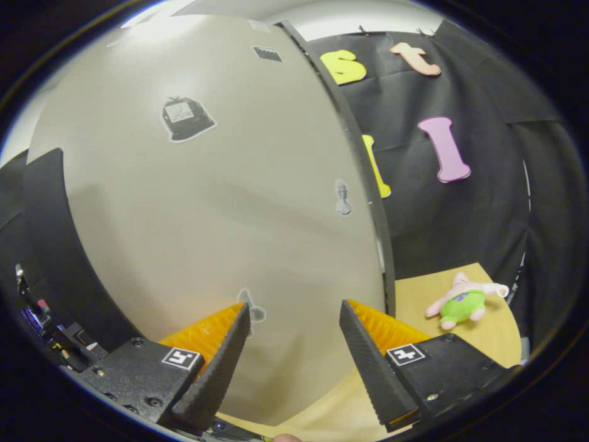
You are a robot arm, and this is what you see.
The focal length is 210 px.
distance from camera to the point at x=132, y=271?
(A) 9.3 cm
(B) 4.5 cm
(A)
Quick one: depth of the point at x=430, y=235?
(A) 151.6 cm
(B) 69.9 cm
(B)
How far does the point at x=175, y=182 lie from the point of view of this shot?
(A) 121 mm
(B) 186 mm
(A)
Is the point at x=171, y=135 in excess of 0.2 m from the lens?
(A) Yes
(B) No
(B)
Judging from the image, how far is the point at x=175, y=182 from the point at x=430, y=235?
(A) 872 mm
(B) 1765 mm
(A)
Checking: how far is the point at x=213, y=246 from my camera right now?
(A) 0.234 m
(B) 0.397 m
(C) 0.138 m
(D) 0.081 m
(C)
